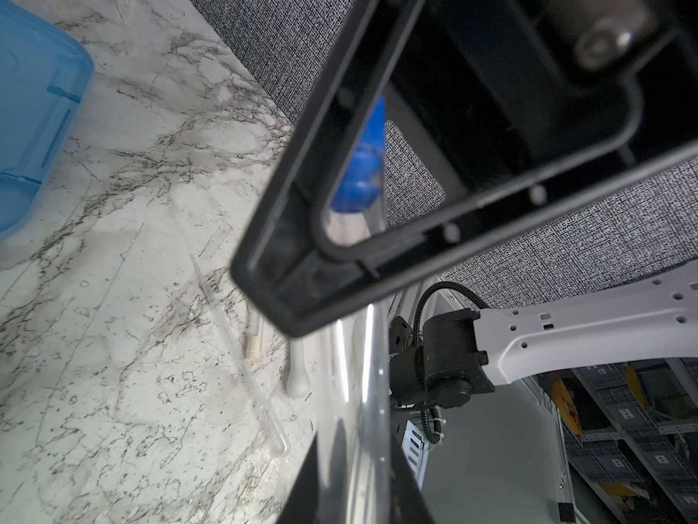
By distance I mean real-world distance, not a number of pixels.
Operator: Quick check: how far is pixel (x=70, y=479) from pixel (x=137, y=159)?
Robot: Roughly 10.6 inches in a straight line.
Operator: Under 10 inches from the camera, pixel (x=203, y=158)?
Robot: nope
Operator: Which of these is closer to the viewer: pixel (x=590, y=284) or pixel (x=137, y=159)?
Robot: Pretty sure it's pixel (x=137, y=159).
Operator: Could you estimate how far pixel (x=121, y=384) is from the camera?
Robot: I'd say 8.9 inches.
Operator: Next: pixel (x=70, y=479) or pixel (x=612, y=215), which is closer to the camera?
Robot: Pixel (x=70, y=479), it seems.
